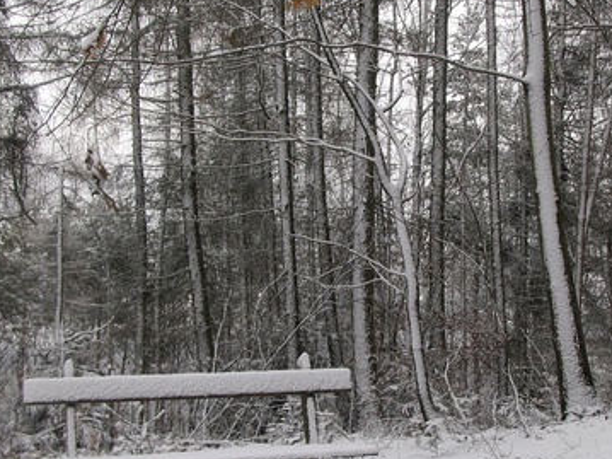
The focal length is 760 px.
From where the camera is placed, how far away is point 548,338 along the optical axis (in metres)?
13.1

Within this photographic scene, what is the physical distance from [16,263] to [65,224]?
240 centimetres

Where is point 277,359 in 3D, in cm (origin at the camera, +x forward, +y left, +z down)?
(1061, 38, 180)

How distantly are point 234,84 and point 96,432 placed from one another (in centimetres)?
718

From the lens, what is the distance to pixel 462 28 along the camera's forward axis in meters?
13.2

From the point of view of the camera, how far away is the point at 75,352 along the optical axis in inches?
591

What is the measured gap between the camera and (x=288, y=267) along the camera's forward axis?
989 centimetres

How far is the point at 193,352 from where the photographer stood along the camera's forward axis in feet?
45.0

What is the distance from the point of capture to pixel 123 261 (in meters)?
16.0

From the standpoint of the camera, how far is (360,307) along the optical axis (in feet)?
26.8

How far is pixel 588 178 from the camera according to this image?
45.3 ft

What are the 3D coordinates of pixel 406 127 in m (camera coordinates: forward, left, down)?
(13.13, -1.77, -1.78)

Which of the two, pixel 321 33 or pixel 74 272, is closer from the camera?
pixel 321 33

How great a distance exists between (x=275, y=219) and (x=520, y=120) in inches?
208

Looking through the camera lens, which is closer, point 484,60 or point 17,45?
point 17,45

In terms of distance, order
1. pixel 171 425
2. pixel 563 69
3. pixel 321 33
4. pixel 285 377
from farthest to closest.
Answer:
pixel 563 69 > pixel 171 425 > pixel 321 33 > pixel 285 377

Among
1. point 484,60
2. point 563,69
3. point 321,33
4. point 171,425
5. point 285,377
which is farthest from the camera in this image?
point 484,60

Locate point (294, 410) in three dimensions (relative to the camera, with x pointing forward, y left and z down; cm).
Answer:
(827, 11, 195)

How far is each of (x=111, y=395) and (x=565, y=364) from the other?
12.7ft

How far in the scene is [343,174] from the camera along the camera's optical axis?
13445 millimetres

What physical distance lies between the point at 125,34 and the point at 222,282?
12.8 m

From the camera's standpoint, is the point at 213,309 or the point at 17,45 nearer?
the point at 17,45

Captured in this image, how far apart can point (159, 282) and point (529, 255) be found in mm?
6892
